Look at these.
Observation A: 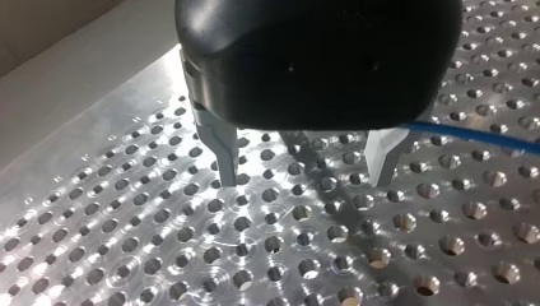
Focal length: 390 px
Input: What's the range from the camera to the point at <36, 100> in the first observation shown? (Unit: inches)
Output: 70.2 inches.
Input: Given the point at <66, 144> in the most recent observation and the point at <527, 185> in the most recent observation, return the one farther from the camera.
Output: The point at <66, 144> in the most recent observation.
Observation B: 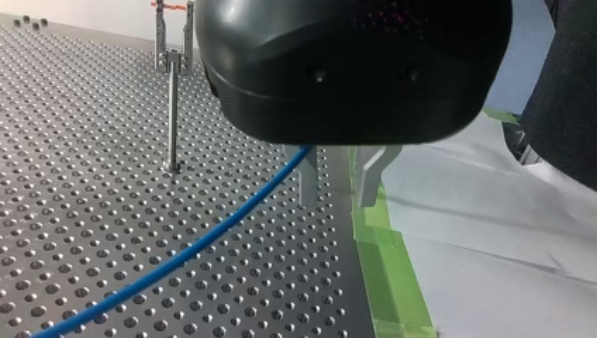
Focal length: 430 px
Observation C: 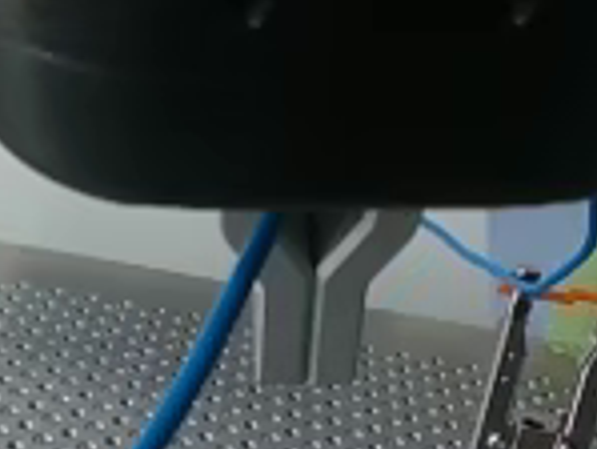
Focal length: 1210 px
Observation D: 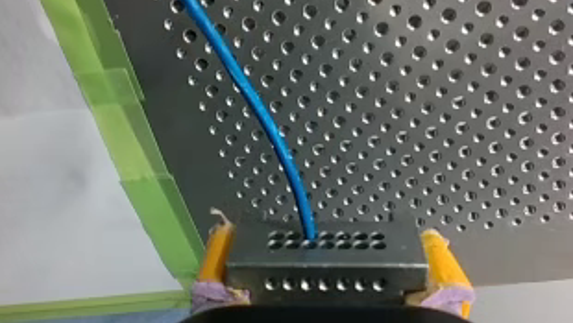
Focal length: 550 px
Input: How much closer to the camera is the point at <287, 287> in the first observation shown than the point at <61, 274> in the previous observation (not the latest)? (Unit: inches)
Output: 21.8 inches.
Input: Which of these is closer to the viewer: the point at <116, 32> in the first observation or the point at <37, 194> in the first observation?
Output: The point at <37, 194> in the first observation.
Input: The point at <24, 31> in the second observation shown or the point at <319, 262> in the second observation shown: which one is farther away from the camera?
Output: The point at <24, 31> in the second observation shown.
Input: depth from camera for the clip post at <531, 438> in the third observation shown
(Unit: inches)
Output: 13.1 inches.
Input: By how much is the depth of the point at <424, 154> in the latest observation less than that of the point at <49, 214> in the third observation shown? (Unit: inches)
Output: 32.3 inches.
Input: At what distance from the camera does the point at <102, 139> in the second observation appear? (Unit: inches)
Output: 18.7 inches.
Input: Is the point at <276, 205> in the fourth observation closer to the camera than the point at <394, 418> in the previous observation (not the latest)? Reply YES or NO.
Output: YES.
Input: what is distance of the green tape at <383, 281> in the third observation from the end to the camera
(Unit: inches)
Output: 14.7 inches.
